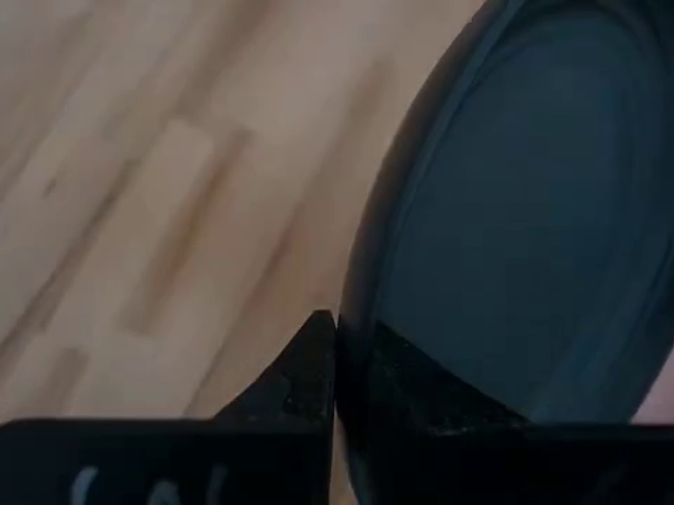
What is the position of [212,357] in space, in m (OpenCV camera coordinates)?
(-0.111, 0.093, 0.398)

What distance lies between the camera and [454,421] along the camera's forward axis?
6.0 centimetres

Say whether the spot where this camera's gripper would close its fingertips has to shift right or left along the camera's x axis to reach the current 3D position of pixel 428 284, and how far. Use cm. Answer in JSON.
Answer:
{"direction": "right", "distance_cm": 2.3}

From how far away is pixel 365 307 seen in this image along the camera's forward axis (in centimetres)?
8.8

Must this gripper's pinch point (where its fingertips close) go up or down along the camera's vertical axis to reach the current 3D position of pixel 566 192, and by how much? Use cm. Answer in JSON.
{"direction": "up", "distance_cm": 4.0}

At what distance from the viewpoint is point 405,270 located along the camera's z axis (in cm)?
12.0

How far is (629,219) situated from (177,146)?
322 millimetres

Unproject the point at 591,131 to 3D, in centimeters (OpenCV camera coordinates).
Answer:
(8.4, -4.0, 15.6)

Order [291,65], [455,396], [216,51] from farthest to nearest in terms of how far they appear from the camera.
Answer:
[291,65] → [216,51] → [455,396]

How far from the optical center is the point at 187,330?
0.387 metres

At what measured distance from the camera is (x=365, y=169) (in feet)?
1.487

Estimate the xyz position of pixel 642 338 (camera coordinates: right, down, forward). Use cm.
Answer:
(12.6, 3.6, 19.5)

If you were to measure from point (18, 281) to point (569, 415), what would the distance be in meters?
0.367

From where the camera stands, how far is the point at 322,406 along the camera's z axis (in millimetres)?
64

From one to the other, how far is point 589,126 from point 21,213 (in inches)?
14.39

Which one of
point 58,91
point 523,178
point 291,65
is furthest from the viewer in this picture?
point 291,65

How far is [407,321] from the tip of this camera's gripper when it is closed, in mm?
22

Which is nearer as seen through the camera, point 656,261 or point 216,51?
point 656,261

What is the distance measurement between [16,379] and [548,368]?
1.204 ft

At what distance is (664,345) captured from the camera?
197 mm

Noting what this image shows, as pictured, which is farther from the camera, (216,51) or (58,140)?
(216,51)

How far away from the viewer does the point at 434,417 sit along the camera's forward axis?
6.1 centimetres

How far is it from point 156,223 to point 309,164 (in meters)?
0.149

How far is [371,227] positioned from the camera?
8.8 centimetres

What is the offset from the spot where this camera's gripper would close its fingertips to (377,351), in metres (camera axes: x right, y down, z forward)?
(0.005, -0.002, -0.026)

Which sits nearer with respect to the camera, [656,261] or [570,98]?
[570,98]

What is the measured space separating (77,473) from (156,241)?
1.193 feet
